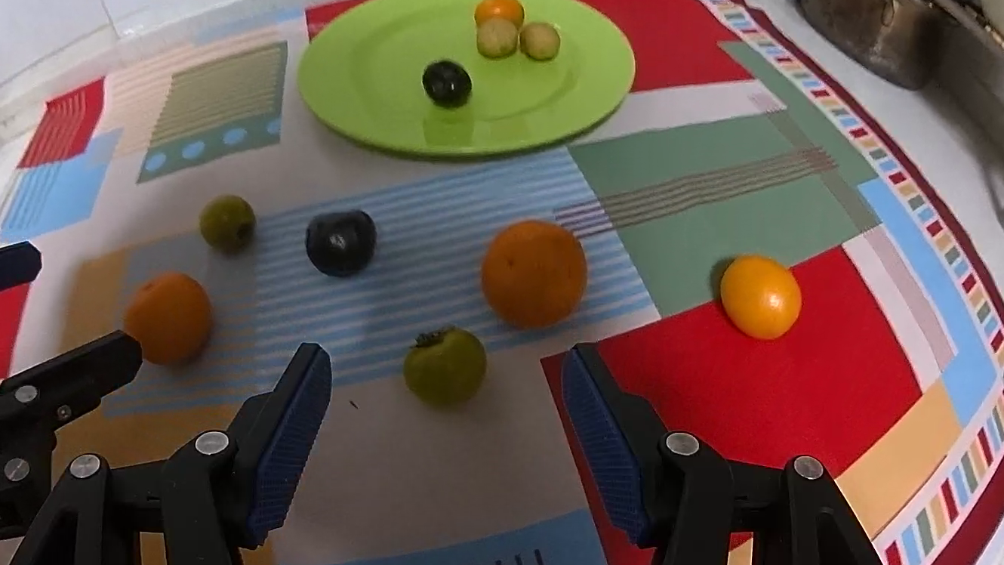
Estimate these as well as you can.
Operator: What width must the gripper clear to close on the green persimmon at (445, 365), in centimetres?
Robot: 2.9 cm
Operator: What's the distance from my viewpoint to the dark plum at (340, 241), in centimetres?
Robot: 18.5 cm
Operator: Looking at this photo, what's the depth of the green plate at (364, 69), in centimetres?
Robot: 29.3 cm
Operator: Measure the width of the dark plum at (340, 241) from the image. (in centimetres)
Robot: 3.0 cm
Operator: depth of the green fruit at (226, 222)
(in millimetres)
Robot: 199 mm
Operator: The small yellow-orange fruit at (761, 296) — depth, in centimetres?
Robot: 15.0 cm
